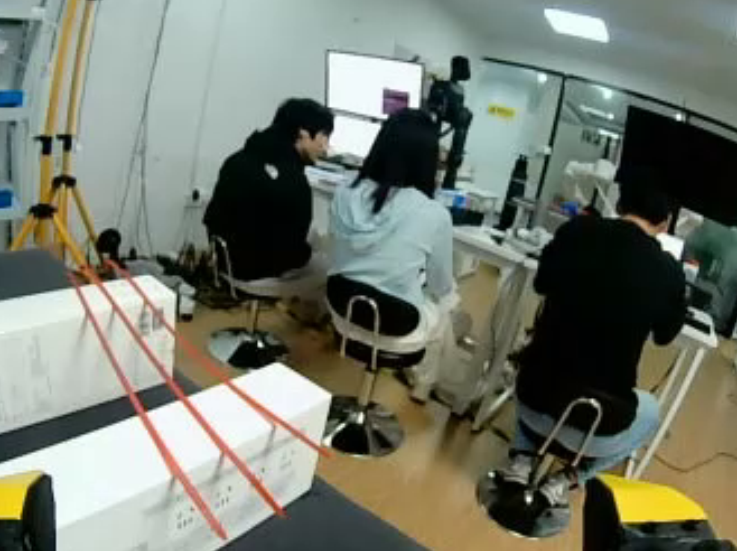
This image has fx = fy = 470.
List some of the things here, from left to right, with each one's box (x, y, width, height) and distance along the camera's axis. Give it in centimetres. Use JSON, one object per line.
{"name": "black stool", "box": [208, 235, 81, 135], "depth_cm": 211.9}
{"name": "computer monitor", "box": [325, 49, 98, 70], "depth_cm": 244.8}
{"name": "black stool", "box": [325, 276, 101, 181], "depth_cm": 140.3}
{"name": "black stool", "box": [475, 396, 128, 144], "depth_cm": 140.7}

